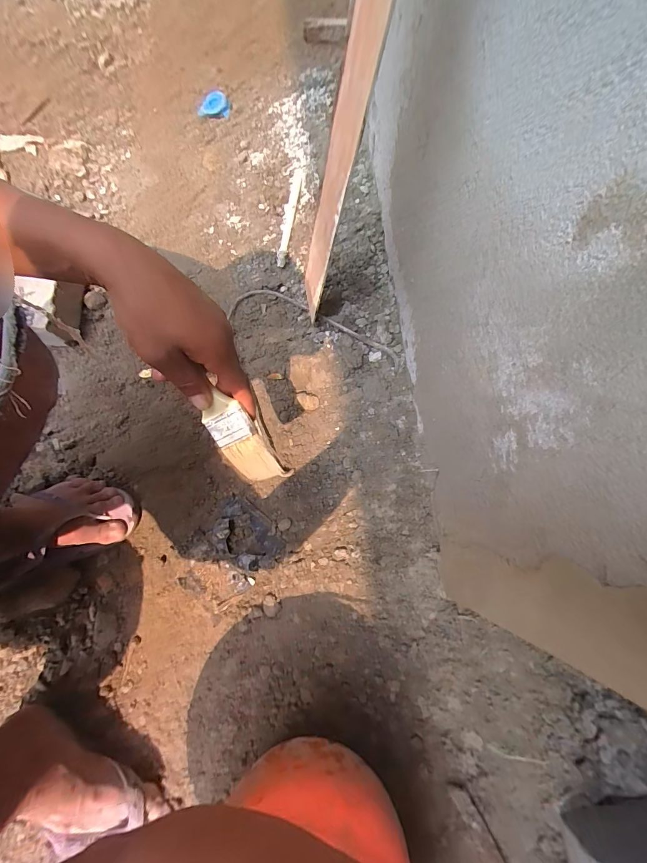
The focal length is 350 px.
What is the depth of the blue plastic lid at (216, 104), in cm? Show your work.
Edges: (197, 108), (230, 108)
Actual size ≈ 7.2 cm
Apparent size = 230 − 197 = 33 px
Depth = focal length × actual size ÷ apparent size = 350 × 7.2 ÷ 33 = 76.4 cm
